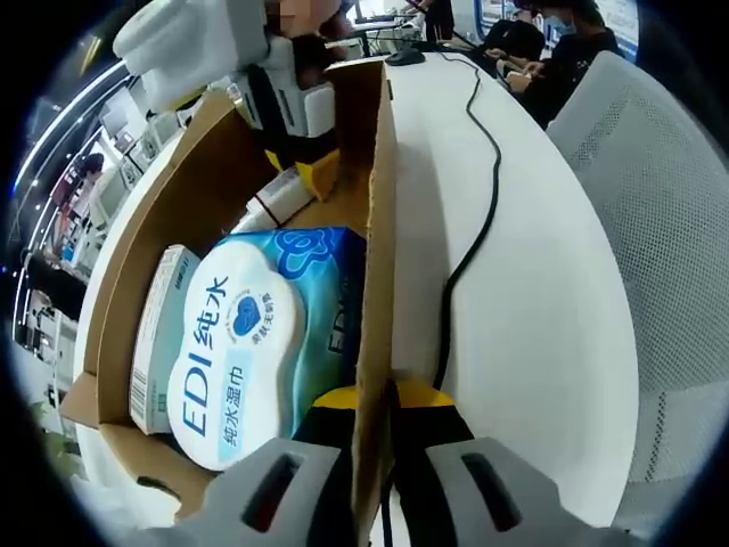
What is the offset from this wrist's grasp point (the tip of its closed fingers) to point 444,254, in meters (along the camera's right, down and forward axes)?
(0.045, -0.065, 0.025)

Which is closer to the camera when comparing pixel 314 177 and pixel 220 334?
pixel 220 334

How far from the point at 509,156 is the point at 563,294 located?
14.0 cm

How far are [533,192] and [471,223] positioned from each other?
0.073 metres

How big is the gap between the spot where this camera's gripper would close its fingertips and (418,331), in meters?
0.033

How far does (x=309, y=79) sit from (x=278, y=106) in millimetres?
43

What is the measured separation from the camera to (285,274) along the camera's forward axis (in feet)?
0.328

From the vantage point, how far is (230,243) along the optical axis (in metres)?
0.103

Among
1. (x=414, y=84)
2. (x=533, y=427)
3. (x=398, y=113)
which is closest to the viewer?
(x=533, y=427)

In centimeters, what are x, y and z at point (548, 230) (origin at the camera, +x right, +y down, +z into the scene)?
(12.6, -3.5, 14.4)

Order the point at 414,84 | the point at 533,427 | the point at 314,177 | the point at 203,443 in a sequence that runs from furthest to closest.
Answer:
the point at 414,84 > the point at 314,177 > the point at 533,427 > the point at 203,443

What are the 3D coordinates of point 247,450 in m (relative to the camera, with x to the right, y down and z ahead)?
(-0.048, 0.064, 0.062)

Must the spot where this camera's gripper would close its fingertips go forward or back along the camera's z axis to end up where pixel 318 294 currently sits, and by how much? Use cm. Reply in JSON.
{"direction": "back", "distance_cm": 3.1}

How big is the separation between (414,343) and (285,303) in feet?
0.244

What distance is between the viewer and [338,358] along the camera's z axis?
3.88 inches

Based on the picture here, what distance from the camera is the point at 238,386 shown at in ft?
0.237

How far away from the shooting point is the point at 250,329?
0.081m

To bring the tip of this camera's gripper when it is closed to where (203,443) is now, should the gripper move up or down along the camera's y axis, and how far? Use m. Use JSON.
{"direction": "down", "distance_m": 0.020}

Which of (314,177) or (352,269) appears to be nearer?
(352,269)

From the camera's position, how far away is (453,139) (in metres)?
0.205

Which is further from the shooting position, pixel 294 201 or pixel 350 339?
pixel 294 201

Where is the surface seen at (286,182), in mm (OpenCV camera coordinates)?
(-71, -73, 165)

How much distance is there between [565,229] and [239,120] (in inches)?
12.00

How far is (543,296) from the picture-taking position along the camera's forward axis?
0.125 metres

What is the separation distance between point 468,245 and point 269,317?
4.93 inches

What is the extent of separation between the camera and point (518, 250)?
14.2cm

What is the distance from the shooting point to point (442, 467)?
0.159 feet
